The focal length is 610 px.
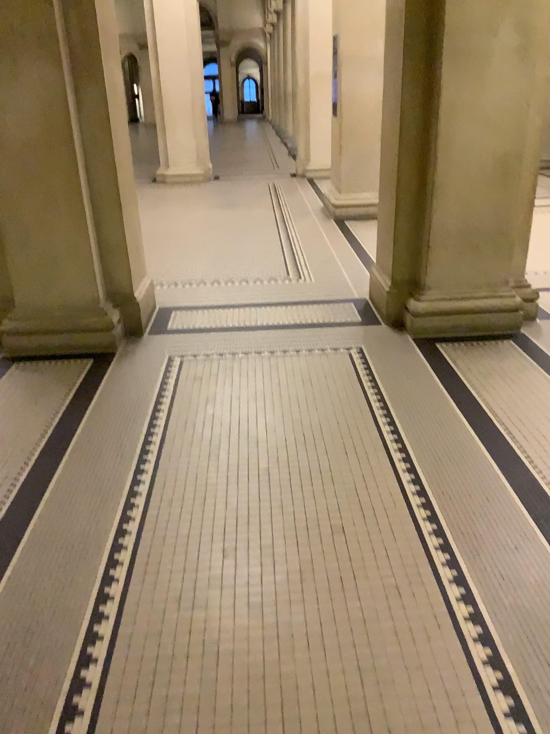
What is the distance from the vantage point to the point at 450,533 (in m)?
2.21

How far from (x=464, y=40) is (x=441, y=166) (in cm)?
68

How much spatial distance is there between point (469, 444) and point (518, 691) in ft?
4.20

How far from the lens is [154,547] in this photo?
2209mm

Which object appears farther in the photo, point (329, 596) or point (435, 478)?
point (435, 478)

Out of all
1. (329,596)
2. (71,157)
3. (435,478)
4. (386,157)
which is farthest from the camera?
(386,157)

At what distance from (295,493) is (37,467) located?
3.85 ft

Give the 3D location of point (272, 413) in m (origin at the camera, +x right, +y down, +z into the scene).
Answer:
(-0.01, 0.28, 3.12)

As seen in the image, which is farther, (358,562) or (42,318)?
(42,318)

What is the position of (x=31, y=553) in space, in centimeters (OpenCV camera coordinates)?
(-87, 70, 219)

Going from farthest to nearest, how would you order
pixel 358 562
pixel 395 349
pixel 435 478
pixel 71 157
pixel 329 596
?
pixel 395 349 > pixel 71 157 > pixel 435 478 > pixel 358 562 > pixel 329 596

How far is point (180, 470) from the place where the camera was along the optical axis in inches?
105

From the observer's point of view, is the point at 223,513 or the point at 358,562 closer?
the point at 358,562

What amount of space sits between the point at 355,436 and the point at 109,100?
244 centimetres

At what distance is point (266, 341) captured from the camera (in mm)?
4027

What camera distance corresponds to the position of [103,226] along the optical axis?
3.82 metres

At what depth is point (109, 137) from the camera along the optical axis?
3.67 meters

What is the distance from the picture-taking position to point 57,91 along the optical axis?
3391 millimetres

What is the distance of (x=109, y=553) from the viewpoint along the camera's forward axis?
219 cm

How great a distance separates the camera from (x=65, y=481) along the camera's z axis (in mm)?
2607

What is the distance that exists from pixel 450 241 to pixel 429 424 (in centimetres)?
138

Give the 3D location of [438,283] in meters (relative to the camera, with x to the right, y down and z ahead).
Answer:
(1.06, -0.49, 3.93)

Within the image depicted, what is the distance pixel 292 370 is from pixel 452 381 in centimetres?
92
